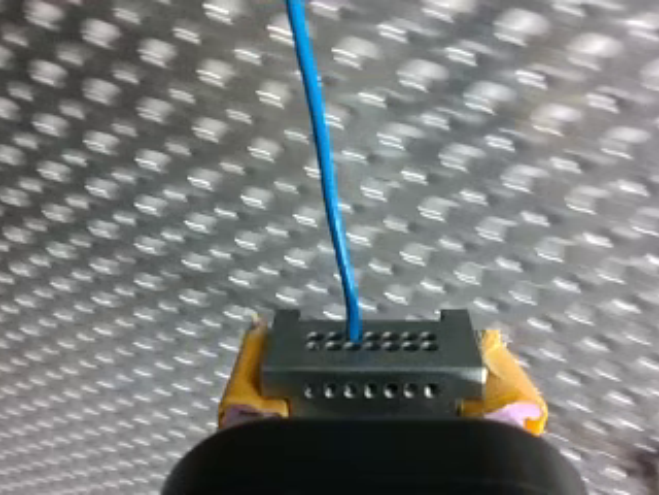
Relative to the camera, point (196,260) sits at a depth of 24.5 cm.
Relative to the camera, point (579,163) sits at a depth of 17.5 cm.
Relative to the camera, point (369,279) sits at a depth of 22.4 cm.
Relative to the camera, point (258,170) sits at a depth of 21.1 cm.
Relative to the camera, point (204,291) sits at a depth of 25.5 cm.
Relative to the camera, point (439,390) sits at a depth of 11.2 cm.
